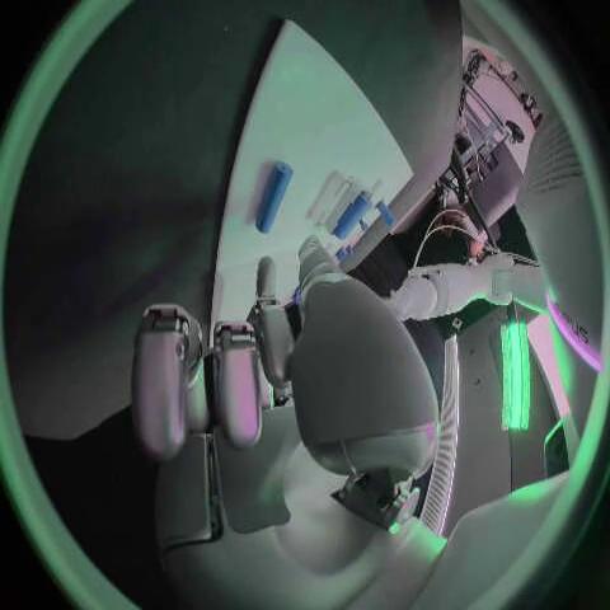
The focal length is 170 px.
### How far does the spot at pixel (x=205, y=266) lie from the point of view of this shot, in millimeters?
Its depth is about 148 mm.

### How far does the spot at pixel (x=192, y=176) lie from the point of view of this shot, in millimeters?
Its depth is about 79 mm.

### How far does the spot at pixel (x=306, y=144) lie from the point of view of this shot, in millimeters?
Its depth is about 108 mm.

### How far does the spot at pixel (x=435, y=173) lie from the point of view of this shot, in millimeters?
Its depth is about 391 mm.

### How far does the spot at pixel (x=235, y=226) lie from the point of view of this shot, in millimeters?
Its depth is about 132 mm.

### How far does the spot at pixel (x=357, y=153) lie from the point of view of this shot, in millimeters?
Its depth is about 146 mm.

